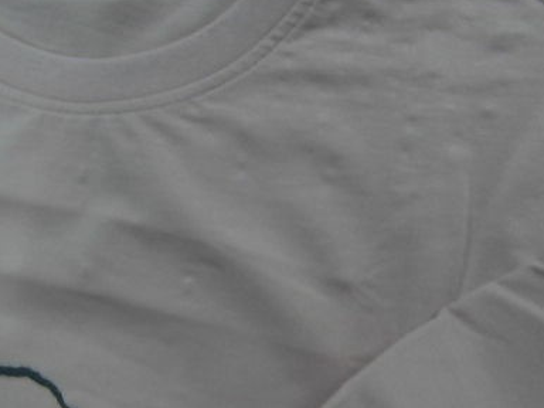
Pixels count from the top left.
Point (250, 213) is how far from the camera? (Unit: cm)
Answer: 20.9
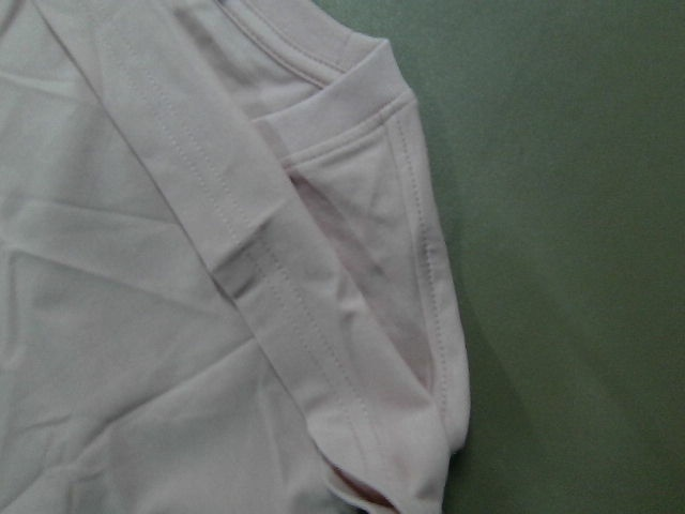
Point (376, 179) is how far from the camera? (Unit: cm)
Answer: 16.5
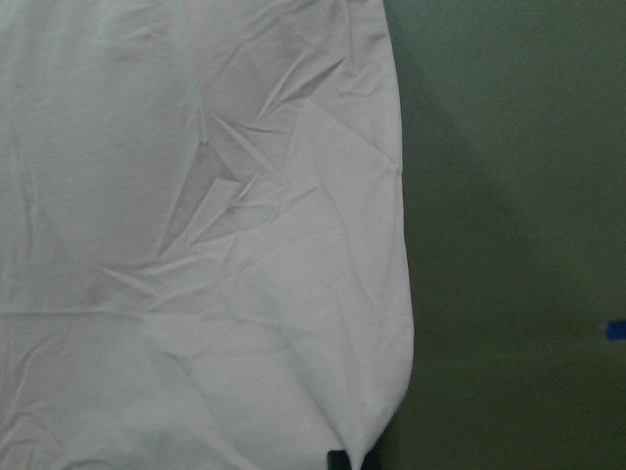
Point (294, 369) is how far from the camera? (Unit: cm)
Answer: 22.3
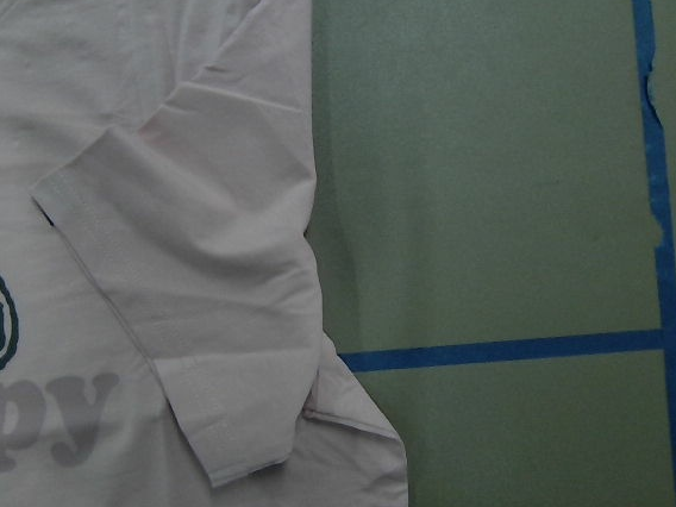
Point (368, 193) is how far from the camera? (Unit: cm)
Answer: 27.6
